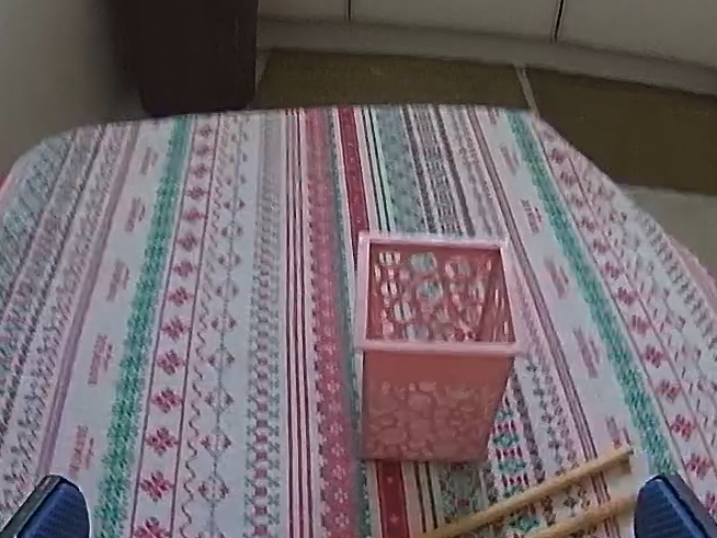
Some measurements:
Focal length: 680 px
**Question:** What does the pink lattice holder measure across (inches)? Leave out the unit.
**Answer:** 2.8

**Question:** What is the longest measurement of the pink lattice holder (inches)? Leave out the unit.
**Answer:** 4.6

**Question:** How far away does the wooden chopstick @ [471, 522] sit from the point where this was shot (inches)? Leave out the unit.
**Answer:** 13.1

